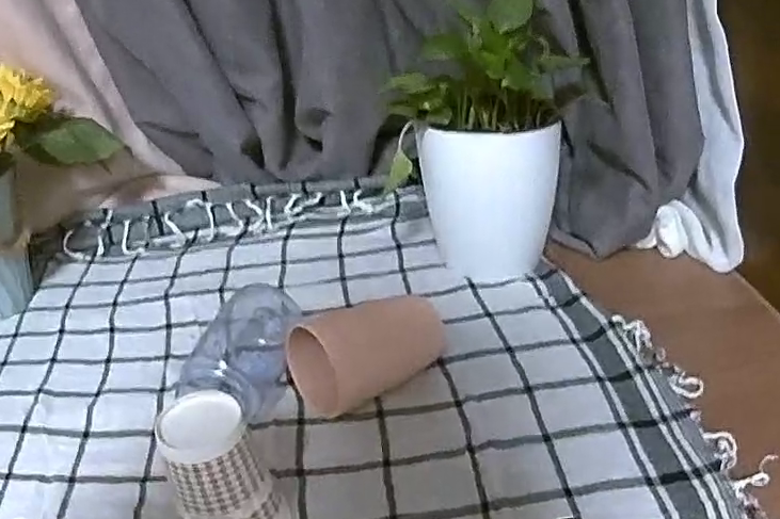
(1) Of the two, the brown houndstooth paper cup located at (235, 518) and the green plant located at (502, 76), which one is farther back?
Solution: the green plant
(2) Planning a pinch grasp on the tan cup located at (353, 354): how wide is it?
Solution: 2.7 inches
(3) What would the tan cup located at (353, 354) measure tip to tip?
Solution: 4.9 inches
